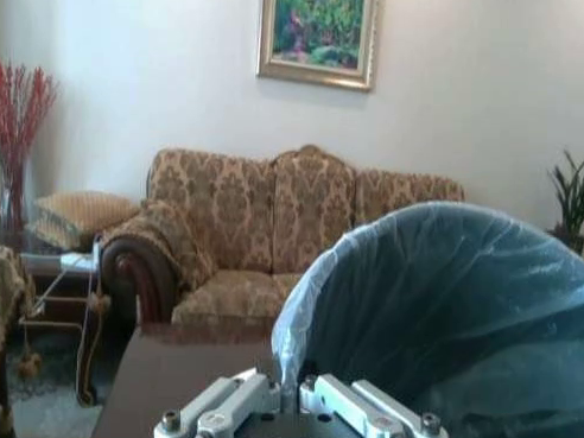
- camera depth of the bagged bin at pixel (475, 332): 0.25 m
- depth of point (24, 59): 2.33 m
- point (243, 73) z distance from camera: 2.63 m
